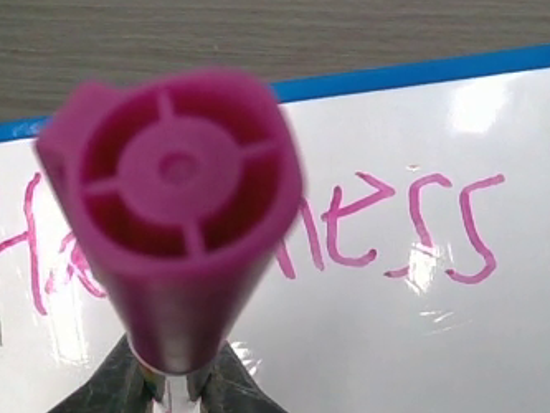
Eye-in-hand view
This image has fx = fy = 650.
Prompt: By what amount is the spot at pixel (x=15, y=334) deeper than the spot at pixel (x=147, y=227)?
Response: Roughly 0.151 meters.

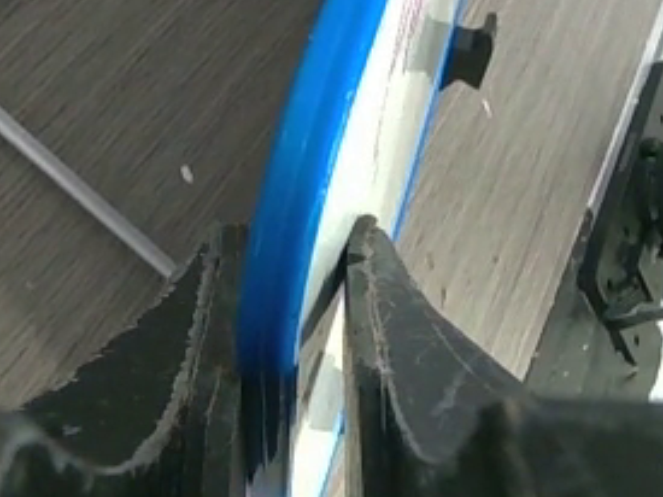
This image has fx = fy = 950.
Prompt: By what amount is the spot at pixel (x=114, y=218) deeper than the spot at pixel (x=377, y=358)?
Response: Roughly 0.156 meters.

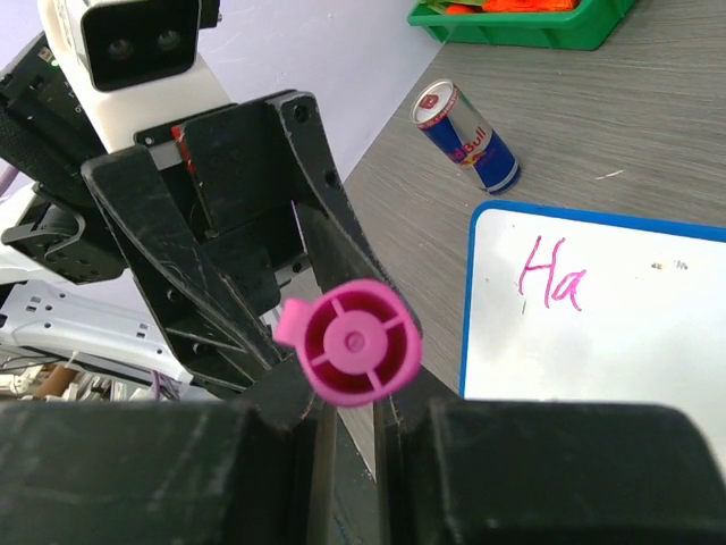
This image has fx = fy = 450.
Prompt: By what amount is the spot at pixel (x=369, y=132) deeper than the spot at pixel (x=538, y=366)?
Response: Roughly 0.512 meters.

